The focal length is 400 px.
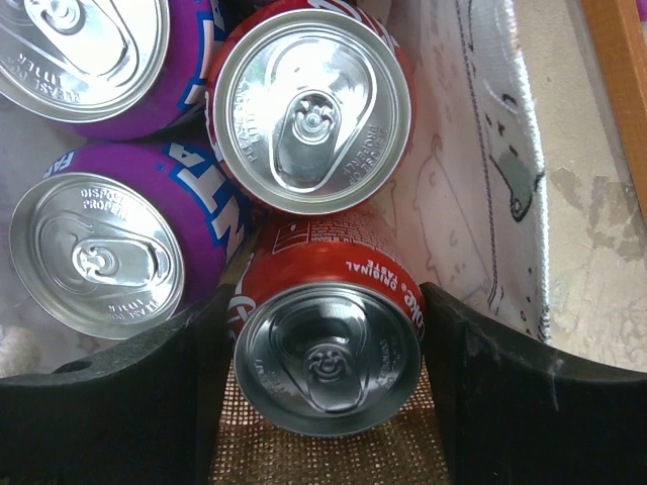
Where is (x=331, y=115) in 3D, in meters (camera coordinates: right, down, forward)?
(0.000, -0.037, 0.110)

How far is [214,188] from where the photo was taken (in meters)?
0.127

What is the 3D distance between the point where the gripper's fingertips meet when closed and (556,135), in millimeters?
176

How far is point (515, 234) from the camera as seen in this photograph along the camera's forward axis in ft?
0.306

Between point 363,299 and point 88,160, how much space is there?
8.9 cm

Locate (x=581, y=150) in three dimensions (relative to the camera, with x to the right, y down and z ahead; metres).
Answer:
(0.150, -0.058, 0.234)

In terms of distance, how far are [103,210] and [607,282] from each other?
299 mm

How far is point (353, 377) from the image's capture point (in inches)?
4.12

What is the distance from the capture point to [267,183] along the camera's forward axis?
11.5cm

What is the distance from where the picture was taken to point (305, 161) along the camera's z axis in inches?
4.46

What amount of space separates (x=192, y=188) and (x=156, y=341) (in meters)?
0.049

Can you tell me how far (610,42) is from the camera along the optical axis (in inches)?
7.76

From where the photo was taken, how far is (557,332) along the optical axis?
0.919 feet

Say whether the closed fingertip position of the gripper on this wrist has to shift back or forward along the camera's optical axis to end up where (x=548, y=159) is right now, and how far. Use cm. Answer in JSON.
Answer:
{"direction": "forward", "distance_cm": 8.5}

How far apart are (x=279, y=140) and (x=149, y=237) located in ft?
0.163

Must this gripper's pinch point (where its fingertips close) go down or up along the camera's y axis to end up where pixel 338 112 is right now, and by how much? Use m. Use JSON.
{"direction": "up", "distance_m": 0.053}

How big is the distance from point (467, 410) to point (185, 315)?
0.077m

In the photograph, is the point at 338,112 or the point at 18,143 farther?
the point at 18,143

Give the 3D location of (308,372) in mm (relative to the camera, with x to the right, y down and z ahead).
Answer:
(-6, 32, 103)

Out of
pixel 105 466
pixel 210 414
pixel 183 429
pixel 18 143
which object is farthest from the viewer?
pixel 18 143

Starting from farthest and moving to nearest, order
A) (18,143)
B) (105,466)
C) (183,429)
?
(18,143)
(183,429)
(105,466)

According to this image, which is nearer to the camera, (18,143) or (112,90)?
(112,90)

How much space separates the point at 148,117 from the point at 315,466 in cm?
11.1

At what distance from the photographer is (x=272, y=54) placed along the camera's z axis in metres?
0.104

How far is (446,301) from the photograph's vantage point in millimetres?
118

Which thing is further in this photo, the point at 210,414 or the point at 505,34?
the point at 210,414

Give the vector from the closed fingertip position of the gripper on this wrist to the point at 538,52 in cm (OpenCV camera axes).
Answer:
(11.4, -12.2, 6.4)
